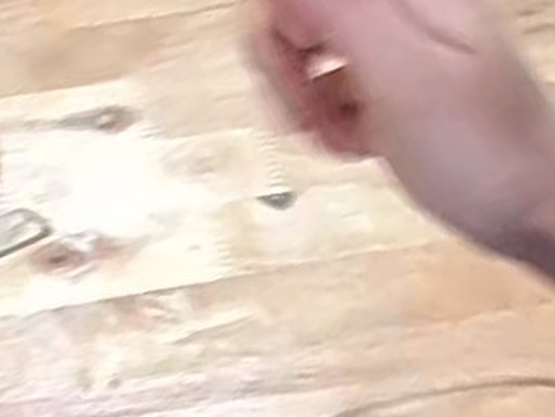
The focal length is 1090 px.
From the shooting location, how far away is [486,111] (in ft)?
0.89

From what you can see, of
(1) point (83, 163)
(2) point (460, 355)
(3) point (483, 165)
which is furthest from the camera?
(1) point (83, 163)

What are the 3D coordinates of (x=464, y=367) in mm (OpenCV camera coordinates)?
(80, 68, 469)

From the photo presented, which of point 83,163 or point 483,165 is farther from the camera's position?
point 83,163

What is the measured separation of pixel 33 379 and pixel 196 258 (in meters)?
0.09

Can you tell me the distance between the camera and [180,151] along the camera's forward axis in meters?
0.52

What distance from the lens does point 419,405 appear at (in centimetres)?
46.4

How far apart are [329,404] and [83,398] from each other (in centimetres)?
10.4

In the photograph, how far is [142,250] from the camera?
49.8 centimetres

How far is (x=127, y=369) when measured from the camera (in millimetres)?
473

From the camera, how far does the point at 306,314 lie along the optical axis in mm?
485

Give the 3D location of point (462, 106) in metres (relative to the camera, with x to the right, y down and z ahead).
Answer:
(0.046, -0.026, 0.271)

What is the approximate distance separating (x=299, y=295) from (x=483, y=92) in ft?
0.76

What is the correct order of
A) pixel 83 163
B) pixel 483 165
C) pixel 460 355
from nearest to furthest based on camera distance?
pixel 483 165 → pixel 460 355 → pixel 83 163

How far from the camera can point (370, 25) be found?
0.27 metres

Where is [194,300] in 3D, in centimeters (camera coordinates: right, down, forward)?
(-3.7, 4.0, 48.7)

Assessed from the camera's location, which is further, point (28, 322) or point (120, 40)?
point (120, 40)

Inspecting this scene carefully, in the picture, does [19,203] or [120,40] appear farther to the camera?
[120,40]

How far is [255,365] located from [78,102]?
0.16 m

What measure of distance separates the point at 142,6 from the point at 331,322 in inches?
8.06

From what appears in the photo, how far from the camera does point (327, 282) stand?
49.1 centimetres

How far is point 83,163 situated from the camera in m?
0.52

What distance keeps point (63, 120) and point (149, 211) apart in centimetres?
6.9
